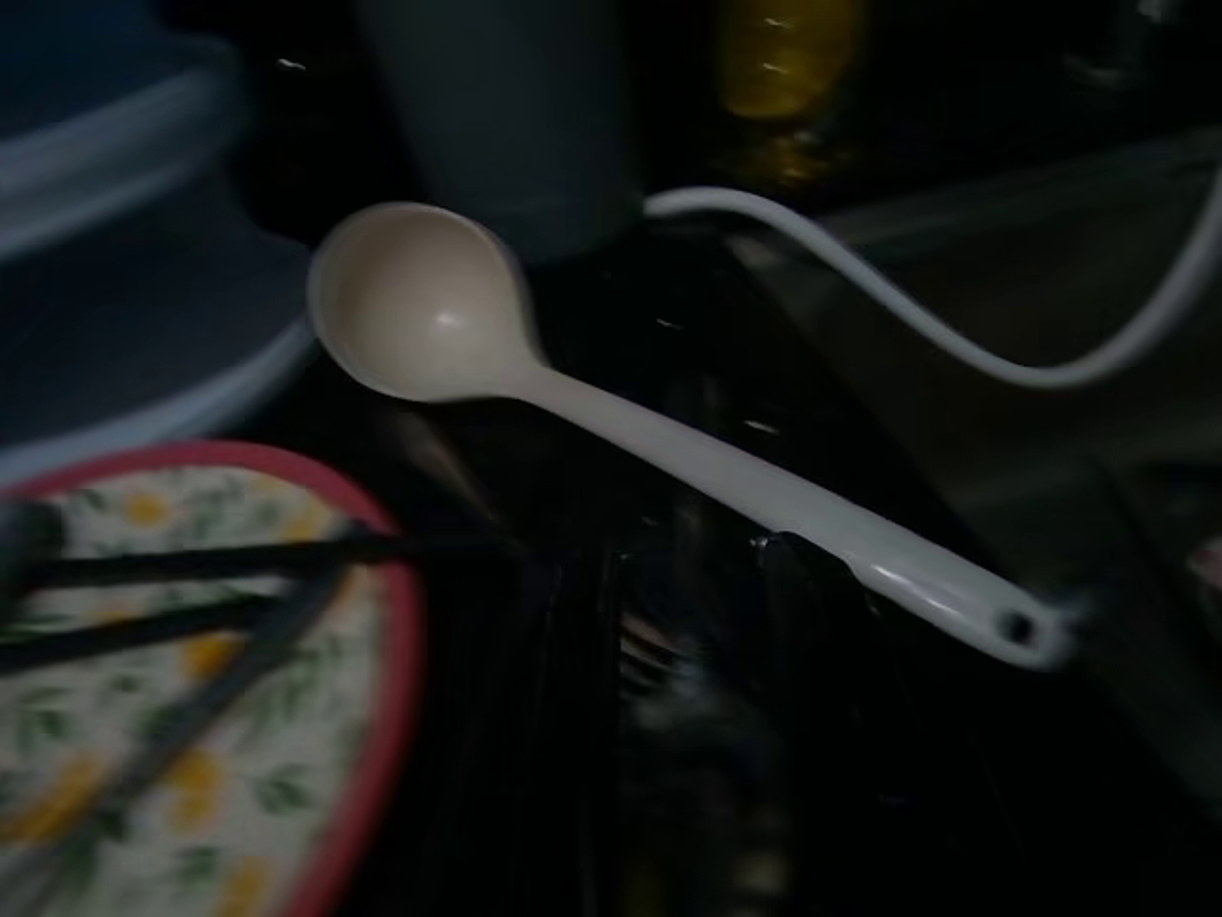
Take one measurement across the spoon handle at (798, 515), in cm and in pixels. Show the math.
True span ≈ 18.3 cm
Edges: (525, 373), (1067, 654)
Apparent span = √((1067 - 525)² + (654 - 373)²) = 611 px
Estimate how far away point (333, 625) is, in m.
0.199
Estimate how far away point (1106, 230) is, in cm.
42.1
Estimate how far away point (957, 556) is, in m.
0.193
